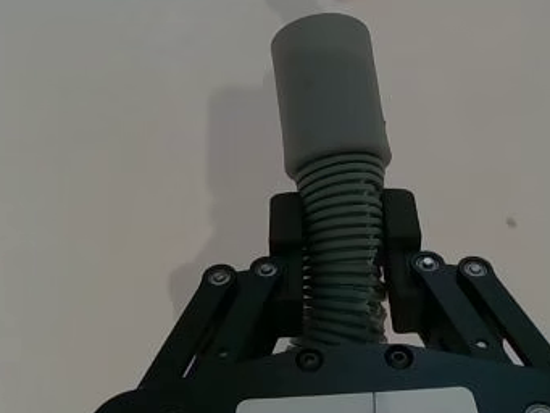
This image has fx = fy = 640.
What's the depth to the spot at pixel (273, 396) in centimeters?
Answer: approx. 12.0 cm
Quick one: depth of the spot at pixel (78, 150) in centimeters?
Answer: approx. 27.1 cm
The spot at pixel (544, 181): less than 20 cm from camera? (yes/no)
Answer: no
